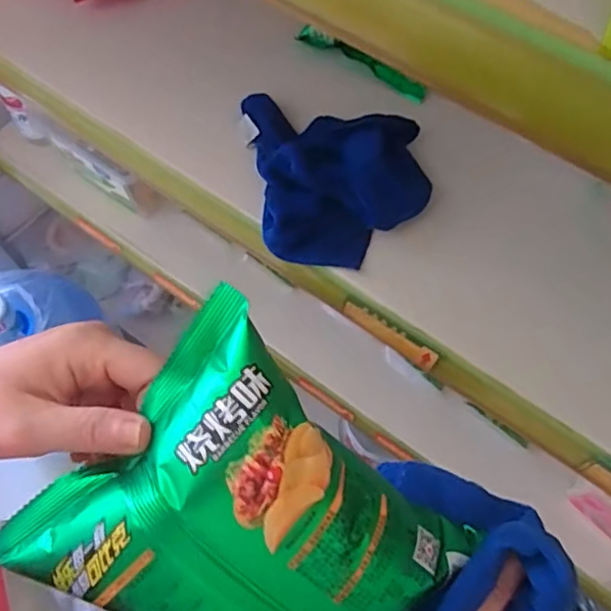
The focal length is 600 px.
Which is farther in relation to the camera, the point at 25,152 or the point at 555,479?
the point at 25,152

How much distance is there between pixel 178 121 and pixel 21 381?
47.5cm

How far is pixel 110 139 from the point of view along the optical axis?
555mm

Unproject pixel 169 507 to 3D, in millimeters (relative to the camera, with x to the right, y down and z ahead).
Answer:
(-50, 73, 218)

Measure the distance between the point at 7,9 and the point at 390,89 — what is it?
41.3cm

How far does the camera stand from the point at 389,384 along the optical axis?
0.764m

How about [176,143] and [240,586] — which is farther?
[176,143]

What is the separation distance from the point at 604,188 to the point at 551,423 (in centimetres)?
21.9

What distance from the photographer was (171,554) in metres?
0.217

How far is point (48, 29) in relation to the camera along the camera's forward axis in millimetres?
629

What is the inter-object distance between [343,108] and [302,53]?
6.9cm

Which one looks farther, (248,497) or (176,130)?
(176,130)

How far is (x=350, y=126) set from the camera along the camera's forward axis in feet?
1.737

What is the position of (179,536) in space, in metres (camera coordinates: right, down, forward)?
(-0.046, 0.083, 0.216)

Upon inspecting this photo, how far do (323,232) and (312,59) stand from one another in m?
0.214

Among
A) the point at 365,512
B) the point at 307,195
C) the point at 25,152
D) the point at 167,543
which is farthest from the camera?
the point at 25,152

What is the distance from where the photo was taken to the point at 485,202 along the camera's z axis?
55.0cm

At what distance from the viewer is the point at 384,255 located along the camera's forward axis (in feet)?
1.686

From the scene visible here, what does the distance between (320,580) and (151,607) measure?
62 mm

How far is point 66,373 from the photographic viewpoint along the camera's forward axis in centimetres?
24.9

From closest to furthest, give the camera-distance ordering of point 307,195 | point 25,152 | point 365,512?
point 365,512 → point 307,195 → point 25,152

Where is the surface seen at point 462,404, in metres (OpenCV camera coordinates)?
(0.191, 0.120, 0.741)

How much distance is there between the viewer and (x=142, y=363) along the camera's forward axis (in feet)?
0.835
